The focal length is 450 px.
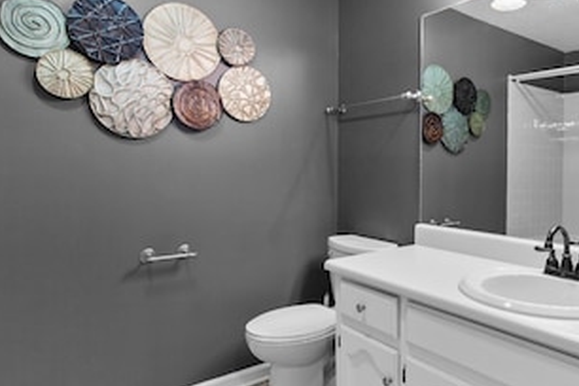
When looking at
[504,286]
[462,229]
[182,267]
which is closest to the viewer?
[504,286]

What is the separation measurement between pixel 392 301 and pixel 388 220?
90 cm

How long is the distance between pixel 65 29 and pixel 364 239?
1.69m

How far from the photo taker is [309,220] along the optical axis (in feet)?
8.53

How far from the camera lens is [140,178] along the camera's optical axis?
7.02ft

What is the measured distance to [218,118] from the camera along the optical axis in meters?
2.27

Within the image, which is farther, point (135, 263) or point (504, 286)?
point (135, 263)

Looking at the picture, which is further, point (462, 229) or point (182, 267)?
point (182, 267)

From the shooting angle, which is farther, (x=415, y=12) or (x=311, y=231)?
(x=311, y=231)

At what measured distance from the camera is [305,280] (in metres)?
2.62

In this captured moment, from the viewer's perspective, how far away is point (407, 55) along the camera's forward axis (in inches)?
85.3

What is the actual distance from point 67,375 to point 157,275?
19.6 inches

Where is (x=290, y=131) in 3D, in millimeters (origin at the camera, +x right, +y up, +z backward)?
(30, 350, -2487)

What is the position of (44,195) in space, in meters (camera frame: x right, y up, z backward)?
(-0.95, 0.01, -1.98)

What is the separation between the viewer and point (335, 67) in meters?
2.63

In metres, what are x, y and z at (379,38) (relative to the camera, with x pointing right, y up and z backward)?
(0.50, 0.84, -2.33)

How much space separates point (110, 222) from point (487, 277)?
1557 mm

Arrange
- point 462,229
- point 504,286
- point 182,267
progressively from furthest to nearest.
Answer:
point 182,267 > point 462,229 > point 504,286

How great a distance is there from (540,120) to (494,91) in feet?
0.81

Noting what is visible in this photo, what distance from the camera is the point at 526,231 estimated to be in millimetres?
1624

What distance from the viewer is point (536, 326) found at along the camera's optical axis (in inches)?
40.1

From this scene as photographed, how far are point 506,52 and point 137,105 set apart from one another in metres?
1.59

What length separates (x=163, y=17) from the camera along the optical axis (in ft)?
6.89
